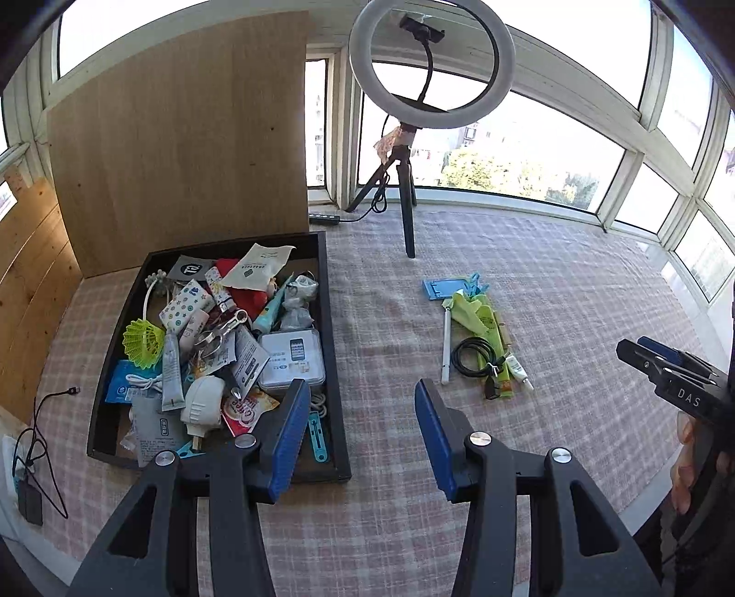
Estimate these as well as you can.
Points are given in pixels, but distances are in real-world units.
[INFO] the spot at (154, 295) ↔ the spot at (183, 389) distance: 0.230 m
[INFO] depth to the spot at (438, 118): 0.343 m
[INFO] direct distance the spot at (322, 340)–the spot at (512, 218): 0.581 m
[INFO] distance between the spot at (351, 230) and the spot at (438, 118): 0.258 m
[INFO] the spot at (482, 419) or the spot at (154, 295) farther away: the spot at (154, 295)
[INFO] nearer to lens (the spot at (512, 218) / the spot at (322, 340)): the spot at (322, 340)
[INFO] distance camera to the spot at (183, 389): 0.254 m
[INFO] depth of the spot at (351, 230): 0.511 m
